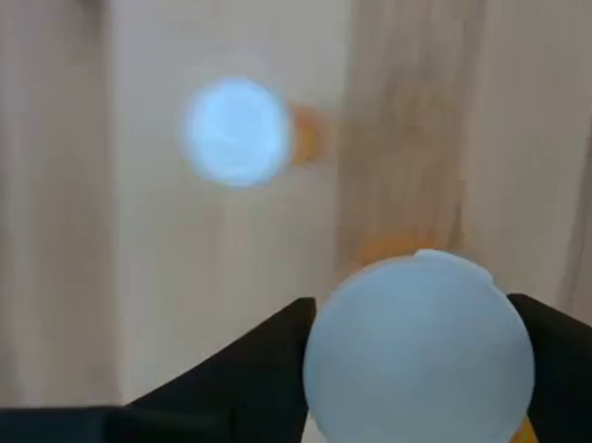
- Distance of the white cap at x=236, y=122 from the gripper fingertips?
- Roughly 0.062 m.
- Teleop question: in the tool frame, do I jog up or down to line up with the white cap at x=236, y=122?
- Up.
